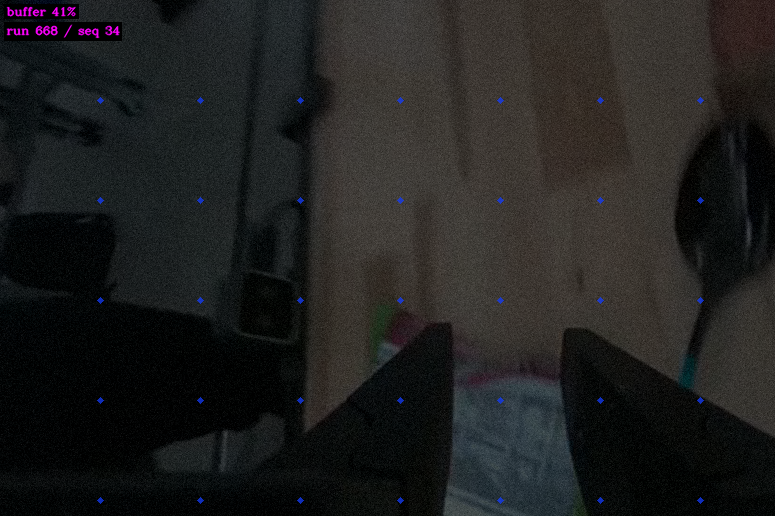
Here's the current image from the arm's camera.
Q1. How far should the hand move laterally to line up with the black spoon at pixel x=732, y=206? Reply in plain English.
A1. The lateral shift required before the jaws line up with the black spoon at pixel x=732, y=206 is 91 millimetres to the right.

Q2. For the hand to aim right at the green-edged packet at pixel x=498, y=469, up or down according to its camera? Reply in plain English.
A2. In the camera picture, the vertical way to aim at the green-edged packet at pixel x=498, y=469 is down.

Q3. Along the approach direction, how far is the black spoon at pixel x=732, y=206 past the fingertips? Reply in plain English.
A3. The black spoon at pixel x=732, y=206 lies ahead of the gripper tips, along the gripper axis, by 118 millimetres.

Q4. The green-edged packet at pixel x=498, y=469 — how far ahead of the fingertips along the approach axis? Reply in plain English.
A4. Along where the gripper points, the separation between its tips and the green-edged packet at pixel x=498, y=469 is 97 millimetres.

